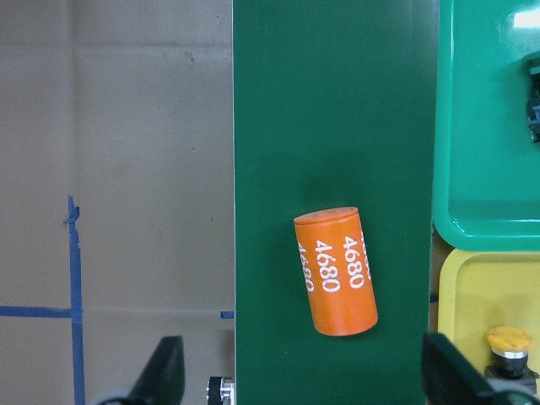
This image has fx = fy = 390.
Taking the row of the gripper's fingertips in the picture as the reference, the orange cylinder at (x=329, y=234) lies above it.
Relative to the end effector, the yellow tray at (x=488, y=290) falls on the right.
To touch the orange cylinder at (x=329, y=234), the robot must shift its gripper 2.5 centimeters right, 2.9 centimeters up and 9.9 centimeters forward.
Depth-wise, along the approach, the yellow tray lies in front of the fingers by 20.2 centimeters.
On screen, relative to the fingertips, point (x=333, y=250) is higher.
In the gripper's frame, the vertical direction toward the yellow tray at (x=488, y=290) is down.
